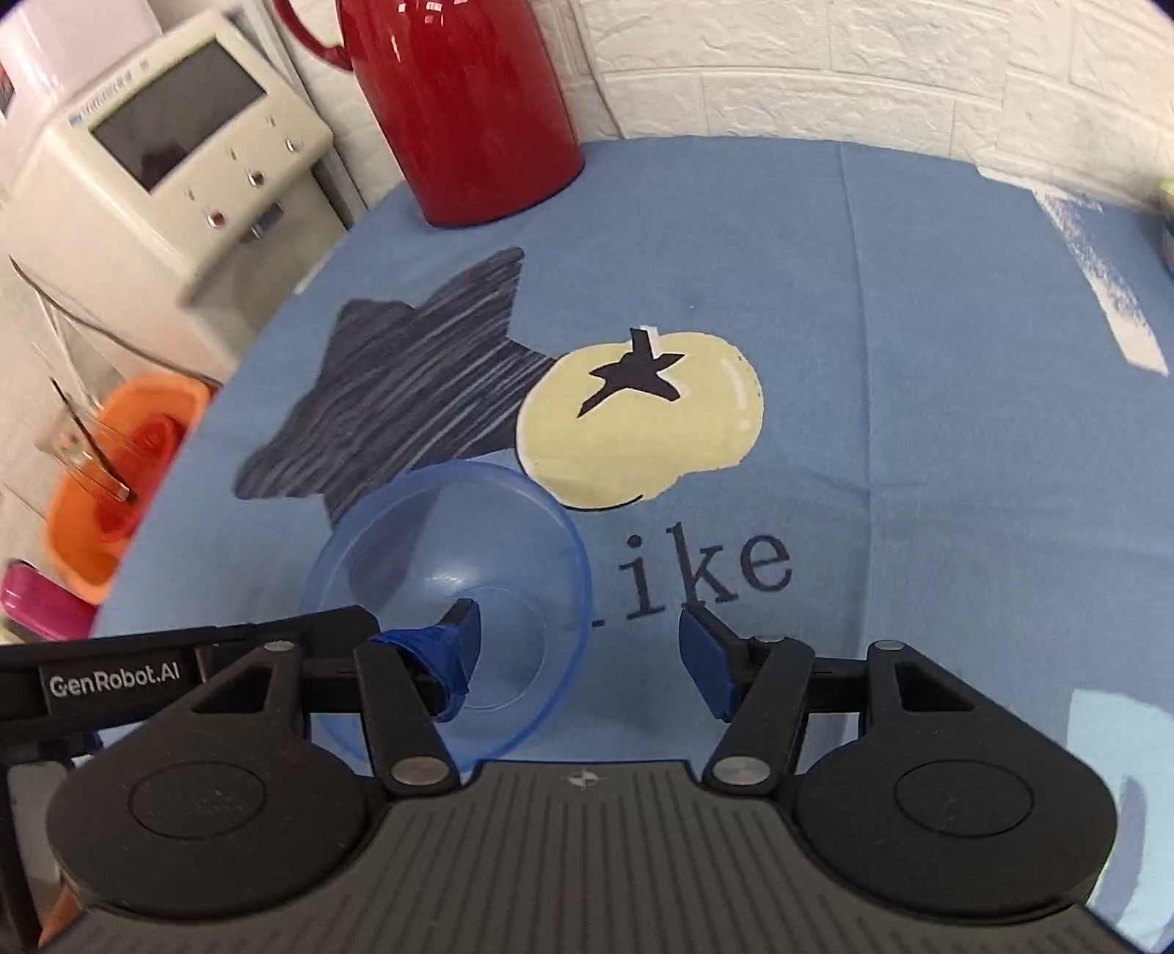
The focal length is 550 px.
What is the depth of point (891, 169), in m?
0.30
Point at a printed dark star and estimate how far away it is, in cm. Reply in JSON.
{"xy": [412, 382], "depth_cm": 28.7}
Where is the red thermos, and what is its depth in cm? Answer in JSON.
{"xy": [469, 102], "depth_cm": 30.9}
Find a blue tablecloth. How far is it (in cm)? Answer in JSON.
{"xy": [916, 352], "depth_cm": 21.8}
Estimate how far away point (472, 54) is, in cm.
28.2
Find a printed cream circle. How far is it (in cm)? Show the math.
Location: (646, 425)
Edge pixels: (519, 459), (754, 372)
Span in pixels = √((754 − 519)² + (459 − 372)²) = 251 px
Physical span ≈ 11.1 cm
Distance from the camera = focal length × physical span / span in pixels = 550 × 11.1 / 251 = 24.3 cm
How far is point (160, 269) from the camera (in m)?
0.35
